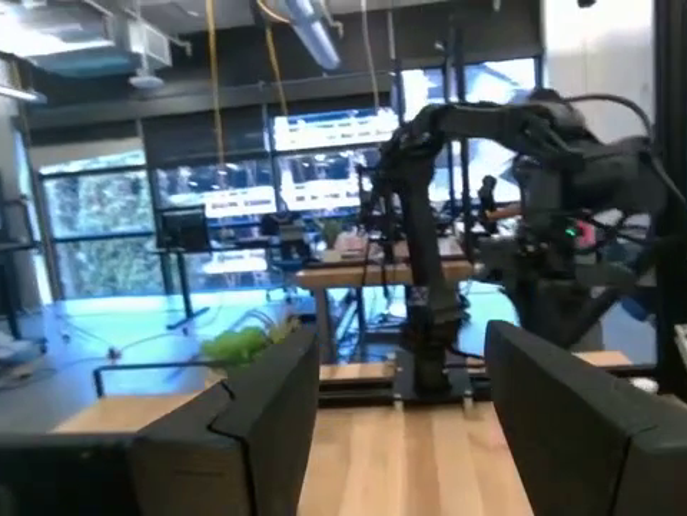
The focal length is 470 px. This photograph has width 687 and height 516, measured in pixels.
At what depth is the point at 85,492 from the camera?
0.037 meters

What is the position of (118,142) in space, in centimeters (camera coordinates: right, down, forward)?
(-216.4, -110.6, 451.2)

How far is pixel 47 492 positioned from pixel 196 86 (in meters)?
4.849

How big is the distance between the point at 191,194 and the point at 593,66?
3758 mm

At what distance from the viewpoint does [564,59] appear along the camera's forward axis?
3.924 meters

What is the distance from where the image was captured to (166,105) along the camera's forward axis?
4.437 m

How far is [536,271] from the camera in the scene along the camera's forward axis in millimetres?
511

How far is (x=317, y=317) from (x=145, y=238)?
298.6 centimetres

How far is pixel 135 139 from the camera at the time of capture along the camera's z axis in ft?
14.736

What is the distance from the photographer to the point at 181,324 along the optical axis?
12.975 ft

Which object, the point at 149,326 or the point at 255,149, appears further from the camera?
the point at 255,149

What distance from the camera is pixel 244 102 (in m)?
4.361

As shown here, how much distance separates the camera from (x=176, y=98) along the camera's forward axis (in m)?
4.424

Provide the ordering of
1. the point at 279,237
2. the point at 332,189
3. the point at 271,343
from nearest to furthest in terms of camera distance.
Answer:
the point at 271,343 < the point at 279,237 < the point at 332,189

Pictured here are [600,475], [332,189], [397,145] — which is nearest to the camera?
[600,475]

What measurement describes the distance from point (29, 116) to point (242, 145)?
2119 mm

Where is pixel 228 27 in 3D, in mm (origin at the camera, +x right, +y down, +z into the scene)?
(-1068, -2133, 4339)

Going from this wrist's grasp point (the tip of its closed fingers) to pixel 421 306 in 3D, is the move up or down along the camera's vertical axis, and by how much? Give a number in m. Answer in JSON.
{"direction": "down", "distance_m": 0.053}

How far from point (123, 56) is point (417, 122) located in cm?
426.5

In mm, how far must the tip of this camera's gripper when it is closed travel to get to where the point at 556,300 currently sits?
462

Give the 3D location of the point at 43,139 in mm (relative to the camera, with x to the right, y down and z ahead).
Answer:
(-2908, -1145, 4567)

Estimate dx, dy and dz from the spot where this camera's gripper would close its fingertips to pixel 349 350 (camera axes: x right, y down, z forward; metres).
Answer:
(0.026, 0.531, 2.656)

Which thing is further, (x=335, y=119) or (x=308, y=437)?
(x=335, y=119)

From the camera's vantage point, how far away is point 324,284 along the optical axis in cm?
205.3

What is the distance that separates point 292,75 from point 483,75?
173.8 cm

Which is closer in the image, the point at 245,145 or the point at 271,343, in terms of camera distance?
the point at 271,343

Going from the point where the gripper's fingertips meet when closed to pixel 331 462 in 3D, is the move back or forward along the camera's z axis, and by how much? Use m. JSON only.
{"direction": "forward", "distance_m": 0.490}
